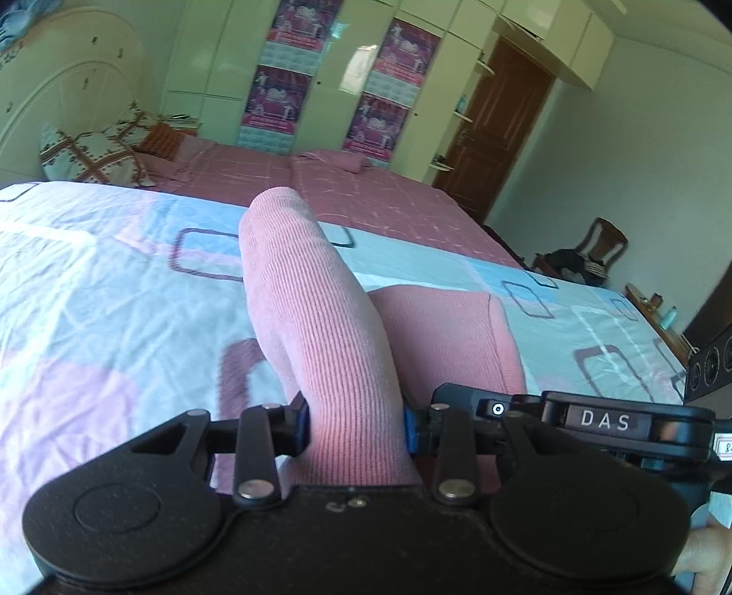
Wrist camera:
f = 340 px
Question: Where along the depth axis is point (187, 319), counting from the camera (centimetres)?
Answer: 29.5 cm.

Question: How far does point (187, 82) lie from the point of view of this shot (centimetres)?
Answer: 165.7 cm.

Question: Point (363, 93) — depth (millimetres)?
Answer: 2028 mm.

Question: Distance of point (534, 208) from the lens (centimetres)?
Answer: 302.2 cm.

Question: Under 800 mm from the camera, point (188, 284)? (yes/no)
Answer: Yes.

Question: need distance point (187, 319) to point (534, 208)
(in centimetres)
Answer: 351.9 cm.

